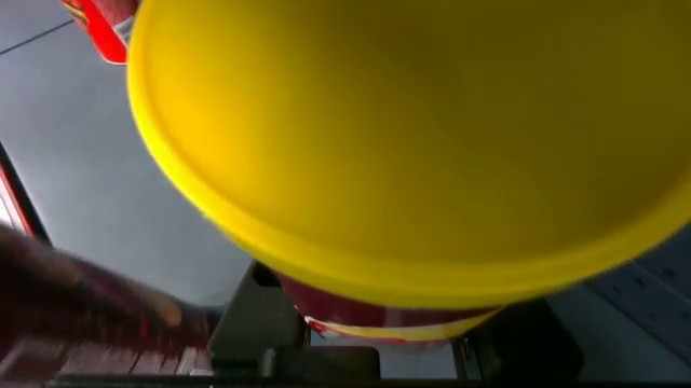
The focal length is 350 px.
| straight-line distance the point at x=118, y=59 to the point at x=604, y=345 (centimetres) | 50 |
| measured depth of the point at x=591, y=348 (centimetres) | 24 |
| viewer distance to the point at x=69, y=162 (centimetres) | 34 |
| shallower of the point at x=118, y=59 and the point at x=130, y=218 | point at x=130, y=218 |
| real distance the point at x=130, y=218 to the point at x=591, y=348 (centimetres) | 36 |
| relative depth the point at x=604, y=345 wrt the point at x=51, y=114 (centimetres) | -13 |
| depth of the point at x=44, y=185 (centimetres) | 33 |
